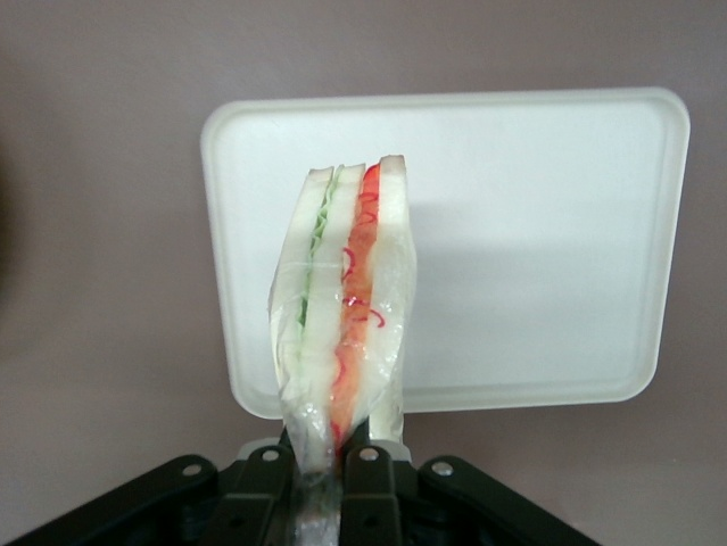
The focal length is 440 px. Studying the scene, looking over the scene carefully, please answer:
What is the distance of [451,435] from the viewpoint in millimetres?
412

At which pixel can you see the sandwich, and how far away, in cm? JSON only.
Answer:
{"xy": [345, 307], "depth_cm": 13.8}

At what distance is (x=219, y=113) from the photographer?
0.34 meters

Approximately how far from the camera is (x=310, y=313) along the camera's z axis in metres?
0.14

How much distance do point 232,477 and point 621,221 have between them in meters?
0.37

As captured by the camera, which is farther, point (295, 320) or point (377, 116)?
point (377, 116)

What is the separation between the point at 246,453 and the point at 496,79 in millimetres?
325

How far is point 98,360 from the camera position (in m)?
0.39

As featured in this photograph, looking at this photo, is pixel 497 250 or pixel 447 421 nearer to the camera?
pixel 497 250

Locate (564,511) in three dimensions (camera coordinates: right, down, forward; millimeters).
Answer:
(202, 239, 435)

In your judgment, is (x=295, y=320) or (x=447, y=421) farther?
(x=447, y=421)

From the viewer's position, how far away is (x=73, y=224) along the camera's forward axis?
360mm

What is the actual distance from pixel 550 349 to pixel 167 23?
1.336 ft

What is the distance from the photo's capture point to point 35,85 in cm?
33.6

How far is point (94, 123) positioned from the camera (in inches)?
13.49

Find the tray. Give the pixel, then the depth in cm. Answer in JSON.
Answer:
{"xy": [545, 226], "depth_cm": 36.7}

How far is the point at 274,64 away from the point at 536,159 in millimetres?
218

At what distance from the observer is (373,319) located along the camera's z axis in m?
0.14

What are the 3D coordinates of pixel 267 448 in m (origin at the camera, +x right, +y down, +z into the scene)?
(-0.026, 0.048, 0.119)
